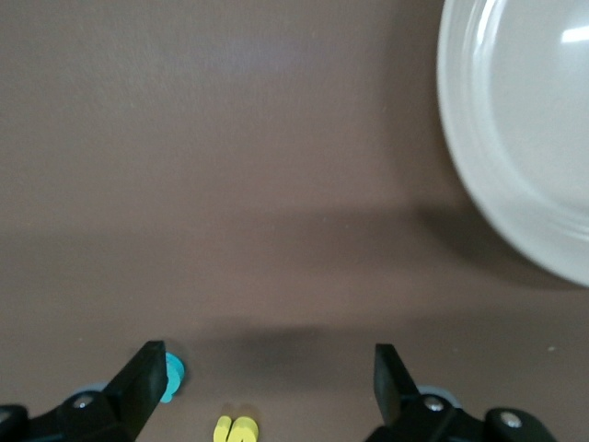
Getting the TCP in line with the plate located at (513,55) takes 0.104 m to the right and 0.132 m up.
